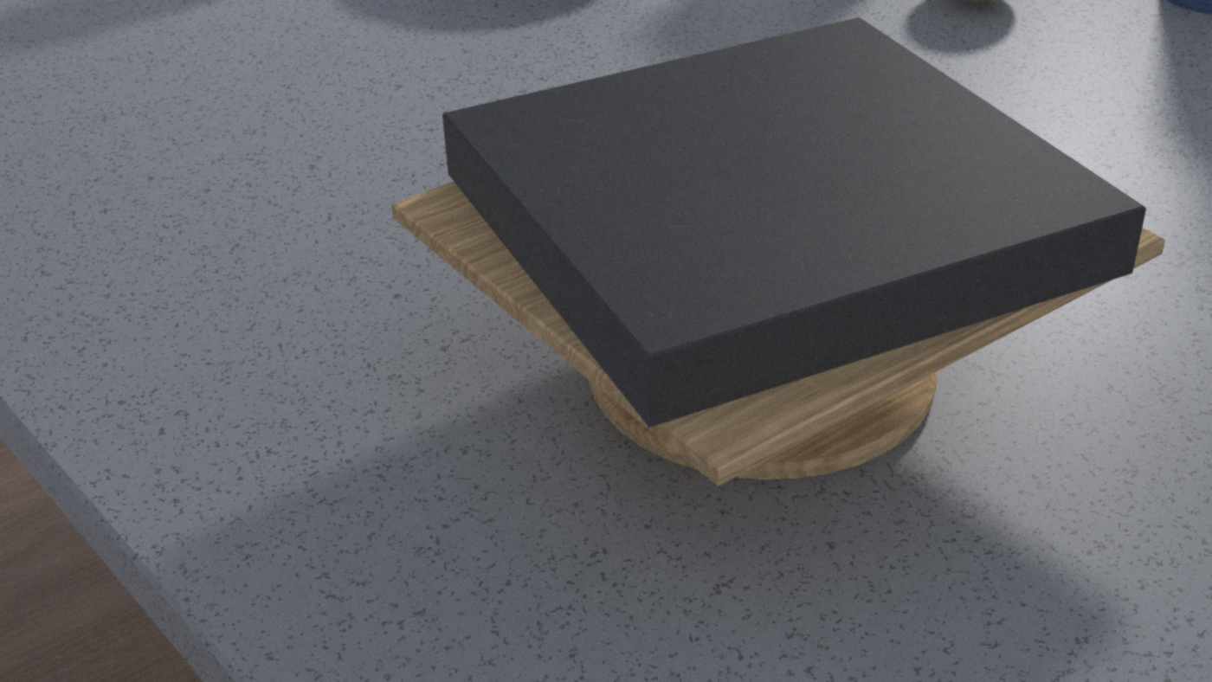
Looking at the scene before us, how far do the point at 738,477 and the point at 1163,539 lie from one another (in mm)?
147

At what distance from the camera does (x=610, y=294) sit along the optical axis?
478mm

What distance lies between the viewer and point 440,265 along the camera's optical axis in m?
0.675

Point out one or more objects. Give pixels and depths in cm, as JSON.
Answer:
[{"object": "box", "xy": [779, 211], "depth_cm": 51.7}]

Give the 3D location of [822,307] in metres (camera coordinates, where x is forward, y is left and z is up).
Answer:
(0.472, -0.067, 0.010)

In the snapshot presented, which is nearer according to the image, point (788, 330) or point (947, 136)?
point (788, 330)

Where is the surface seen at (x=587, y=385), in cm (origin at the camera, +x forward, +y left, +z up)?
(60.1, 0.7, -1.8)

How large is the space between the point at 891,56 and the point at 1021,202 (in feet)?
0.388

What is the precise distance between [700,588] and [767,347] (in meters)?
0.091

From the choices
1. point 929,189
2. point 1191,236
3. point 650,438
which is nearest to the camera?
point 929,189

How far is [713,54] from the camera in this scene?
0.617m

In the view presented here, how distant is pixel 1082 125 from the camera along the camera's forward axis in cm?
76.5

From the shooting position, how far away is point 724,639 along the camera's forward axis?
0.491 meters

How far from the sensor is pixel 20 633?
1.346 m

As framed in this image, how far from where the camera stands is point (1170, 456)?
55.8 cm

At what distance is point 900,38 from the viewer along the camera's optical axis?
0.853 m

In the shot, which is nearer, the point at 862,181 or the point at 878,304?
the point at 878,304

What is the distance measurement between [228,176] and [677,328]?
0.357m
